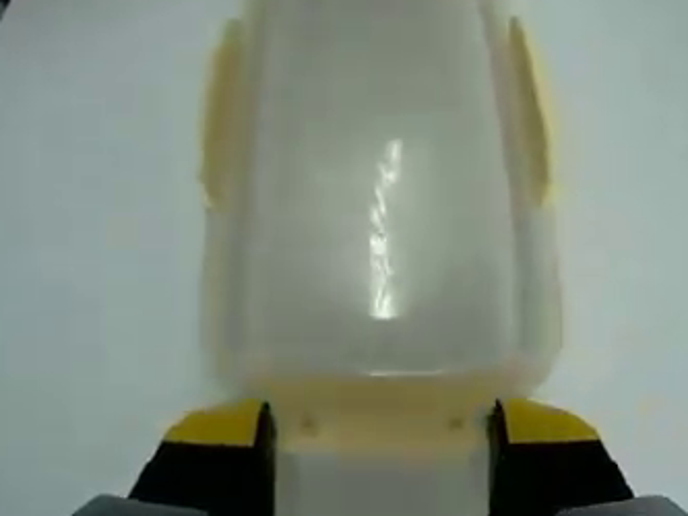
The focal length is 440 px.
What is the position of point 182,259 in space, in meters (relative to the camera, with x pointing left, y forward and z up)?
(0.056, 0.145, -0.002)

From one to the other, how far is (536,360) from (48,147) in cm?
20.9

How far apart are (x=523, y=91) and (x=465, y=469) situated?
5.18 inches

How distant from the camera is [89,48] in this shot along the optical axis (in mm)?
168

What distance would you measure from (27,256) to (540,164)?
205 mm

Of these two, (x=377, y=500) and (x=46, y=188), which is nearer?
(x=377, y=500)

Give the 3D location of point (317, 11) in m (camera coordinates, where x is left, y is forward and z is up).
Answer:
(0.012, 0.150, 0.095)

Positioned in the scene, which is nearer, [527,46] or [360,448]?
[360,448]

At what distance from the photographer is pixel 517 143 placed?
13.8 centimetres

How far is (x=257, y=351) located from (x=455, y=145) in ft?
0.29

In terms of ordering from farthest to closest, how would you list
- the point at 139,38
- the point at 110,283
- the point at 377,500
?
1. the point at 139,38
2. the point at 110,283
3. the point at 377,500

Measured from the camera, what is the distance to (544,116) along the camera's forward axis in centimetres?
14.3

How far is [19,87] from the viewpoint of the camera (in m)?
0.17

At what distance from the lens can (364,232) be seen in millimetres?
131

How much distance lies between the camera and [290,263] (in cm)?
13.1

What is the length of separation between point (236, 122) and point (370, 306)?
0.251ft

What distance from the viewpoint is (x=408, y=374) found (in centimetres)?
12.2

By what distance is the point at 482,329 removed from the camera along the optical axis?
0.12 meters

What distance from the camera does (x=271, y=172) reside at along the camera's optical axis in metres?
0.14

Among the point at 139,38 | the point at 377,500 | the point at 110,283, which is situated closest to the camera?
the point at 377,500

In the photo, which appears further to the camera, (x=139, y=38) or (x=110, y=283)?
(x=139, y=38)

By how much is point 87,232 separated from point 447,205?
0.437ft

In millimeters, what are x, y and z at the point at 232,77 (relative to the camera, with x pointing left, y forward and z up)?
(43, 149, 66)
